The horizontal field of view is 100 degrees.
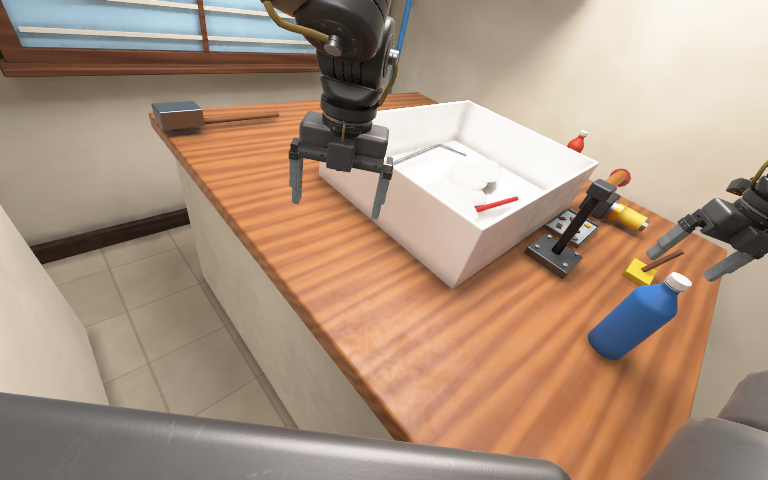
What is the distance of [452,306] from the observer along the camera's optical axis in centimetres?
77.5

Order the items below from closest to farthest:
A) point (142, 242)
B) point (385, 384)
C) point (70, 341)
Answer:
1. point (385, 384)
2. point (70, 341)
3. point (142, 242)

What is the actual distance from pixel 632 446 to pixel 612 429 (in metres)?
0.037

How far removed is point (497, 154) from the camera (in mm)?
1419

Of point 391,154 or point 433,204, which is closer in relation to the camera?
point 433,204

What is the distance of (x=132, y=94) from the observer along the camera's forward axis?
1518 mm

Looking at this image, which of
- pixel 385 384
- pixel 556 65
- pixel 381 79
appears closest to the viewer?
pixel 381 79

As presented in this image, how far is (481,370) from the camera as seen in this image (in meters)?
0.660

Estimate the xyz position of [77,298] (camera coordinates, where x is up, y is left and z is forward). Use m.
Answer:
(-0.276, 1.446, 1.524)

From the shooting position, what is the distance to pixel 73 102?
4.591 ft

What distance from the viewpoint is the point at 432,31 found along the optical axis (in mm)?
2013

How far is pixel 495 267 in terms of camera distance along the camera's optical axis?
3.008ft

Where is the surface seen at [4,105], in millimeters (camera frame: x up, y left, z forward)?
(529, 1493, 1272)

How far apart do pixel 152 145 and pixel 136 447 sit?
2.055 meters

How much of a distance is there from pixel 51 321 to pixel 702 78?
2414 millimetres

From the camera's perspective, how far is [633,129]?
1.462 m

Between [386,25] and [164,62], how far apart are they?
5.291ft

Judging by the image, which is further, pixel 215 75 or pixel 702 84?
pixel 215 75

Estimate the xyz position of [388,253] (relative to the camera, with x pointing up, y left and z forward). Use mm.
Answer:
(-36, -12, 872)

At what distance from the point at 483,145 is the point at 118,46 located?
62.75 inches

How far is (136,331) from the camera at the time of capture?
4.800 feet

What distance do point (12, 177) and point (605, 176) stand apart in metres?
2.723

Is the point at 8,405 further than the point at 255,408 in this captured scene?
No
